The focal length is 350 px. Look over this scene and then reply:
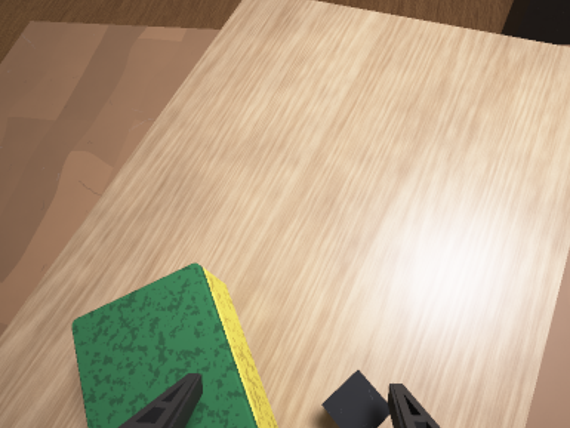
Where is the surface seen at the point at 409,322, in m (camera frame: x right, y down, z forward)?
(0.070, 0.060, 0.186)

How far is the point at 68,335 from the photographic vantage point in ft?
0.742

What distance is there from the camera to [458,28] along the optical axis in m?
0.275

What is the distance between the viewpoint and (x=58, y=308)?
23.6cm

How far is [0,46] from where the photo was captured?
211.4 cm

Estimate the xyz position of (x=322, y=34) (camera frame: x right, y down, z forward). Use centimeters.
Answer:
(3.2, -14.4, 30.1)

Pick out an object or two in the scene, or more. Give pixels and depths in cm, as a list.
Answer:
- sponge (224, 422): 14.7 cm
- block (357, 408): 15.3 cm

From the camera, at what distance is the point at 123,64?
33.6cm

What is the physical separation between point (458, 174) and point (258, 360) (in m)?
0.167

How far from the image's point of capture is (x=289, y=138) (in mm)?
260

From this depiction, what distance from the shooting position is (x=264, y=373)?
0.191 metres

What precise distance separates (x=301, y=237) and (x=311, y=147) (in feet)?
0.225

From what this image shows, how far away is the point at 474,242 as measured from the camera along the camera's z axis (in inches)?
7.81
